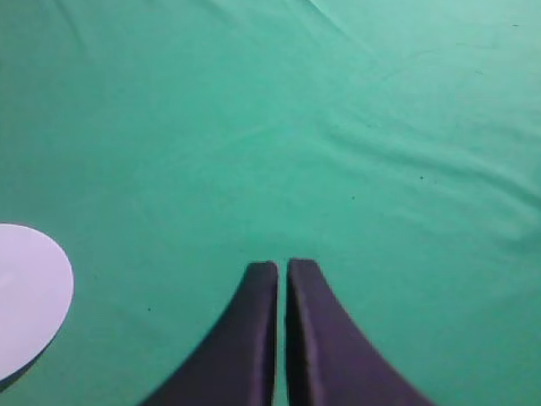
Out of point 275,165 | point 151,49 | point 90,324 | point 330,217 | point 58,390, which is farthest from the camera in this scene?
point 151,49

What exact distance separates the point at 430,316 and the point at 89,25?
42.7 centimetres

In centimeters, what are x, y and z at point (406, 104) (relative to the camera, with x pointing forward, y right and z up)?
(44.6, 11.0, 7.9)

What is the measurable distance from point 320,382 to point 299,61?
0.441m

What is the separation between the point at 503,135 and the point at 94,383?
0.327 m

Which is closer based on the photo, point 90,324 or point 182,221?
point 90,324

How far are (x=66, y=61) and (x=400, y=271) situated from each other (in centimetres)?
36.2

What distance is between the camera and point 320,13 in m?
0.532

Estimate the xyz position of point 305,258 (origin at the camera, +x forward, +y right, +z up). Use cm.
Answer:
(37.0, 2.3, -3.6)

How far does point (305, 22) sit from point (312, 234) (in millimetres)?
243

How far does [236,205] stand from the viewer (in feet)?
1.313

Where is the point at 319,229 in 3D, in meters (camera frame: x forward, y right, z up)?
(0.382, 0.033, -0.018)

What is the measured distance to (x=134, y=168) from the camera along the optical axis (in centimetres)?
43.0

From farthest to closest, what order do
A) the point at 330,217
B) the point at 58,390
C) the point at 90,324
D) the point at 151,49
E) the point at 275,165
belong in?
1. the point at 151,49
2. the point at 275,165
3. the point at 330,217
4. the point at 90,324
5. the point at 58,390

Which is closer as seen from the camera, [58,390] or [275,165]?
[58,390]

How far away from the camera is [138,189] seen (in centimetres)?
41.7

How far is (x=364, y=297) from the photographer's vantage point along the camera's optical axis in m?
0.350

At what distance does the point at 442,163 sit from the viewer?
406 millimetres

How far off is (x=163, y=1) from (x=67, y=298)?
33.6 cm

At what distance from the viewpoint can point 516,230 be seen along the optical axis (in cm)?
36.8

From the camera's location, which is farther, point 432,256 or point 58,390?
point 432,256

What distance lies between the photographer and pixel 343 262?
1.199ft

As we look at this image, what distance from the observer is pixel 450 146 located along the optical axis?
41.5 cm
